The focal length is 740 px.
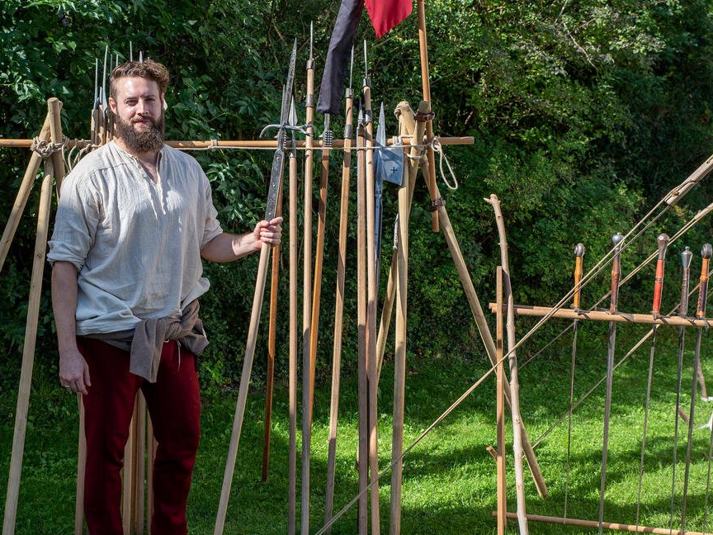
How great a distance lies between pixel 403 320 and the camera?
9.98 feet

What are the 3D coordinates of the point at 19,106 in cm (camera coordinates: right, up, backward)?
(-196, 94, -422)

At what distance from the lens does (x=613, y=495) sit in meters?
3.99

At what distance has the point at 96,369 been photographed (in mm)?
2575

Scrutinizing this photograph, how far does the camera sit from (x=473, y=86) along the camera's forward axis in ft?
22.9

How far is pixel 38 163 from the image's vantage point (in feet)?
10.2

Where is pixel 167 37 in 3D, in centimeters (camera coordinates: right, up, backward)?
(-124, 151, -480)

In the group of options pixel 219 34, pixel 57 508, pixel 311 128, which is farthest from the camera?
pixel 219 34

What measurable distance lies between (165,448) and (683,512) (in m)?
2.15

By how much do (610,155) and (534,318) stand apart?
2208 millimetres

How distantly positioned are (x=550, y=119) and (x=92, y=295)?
5.67 m

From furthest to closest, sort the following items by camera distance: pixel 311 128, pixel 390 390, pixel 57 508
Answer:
pixel 390 390, pixel 57 508, pixel 311 128

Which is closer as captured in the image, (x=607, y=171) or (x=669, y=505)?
(x=669, y=505)

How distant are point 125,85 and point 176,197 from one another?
431 millimetres

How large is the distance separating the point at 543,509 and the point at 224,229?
2.66 metres

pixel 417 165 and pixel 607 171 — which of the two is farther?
pixel 607 171

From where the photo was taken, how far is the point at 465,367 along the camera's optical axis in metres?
6.55

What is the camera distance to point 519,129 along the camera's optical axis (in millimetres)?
7280

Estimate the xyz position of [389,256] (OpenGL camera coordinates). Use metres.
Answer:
(0.29, 0.10, -6.53)

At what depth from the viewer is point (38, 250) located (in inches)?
120

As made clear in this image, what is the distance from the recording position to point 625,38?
23.3ft

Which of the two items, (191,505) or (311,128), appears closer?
(311,128)

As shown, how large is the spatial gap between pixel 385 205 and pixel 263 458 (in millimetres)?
3034
